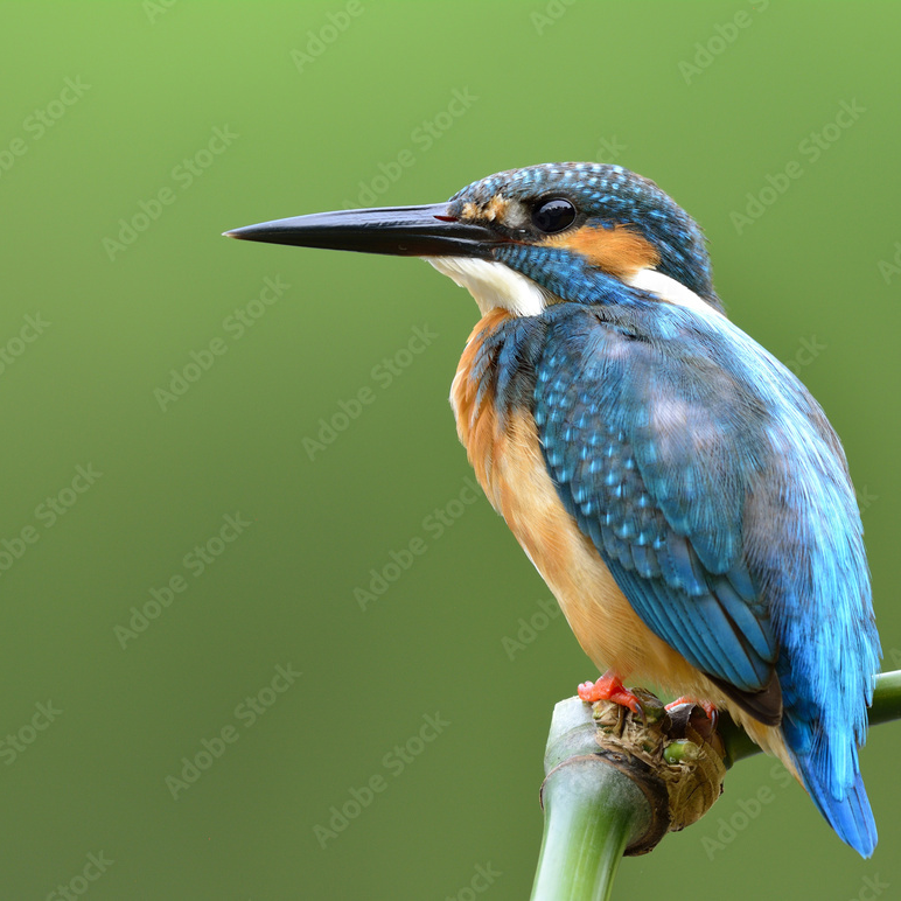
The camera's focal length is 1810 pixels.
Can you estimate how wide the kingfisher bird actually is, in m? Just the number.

0.049

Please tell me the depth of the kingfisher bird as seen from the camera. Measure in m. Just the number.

0.274

